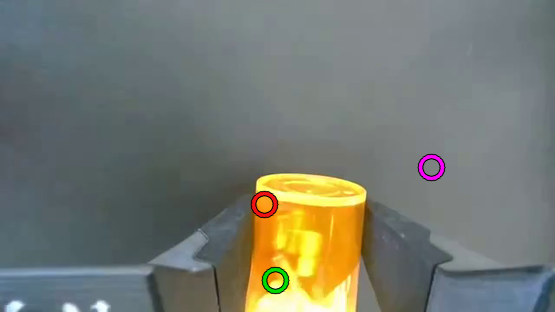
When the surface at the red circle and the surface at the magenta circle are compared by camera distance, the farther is the surface at the magenta circle.
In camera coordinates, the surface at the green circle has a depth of 0.09 metres.
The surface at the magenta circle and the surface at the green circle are 0.12 metres apart.
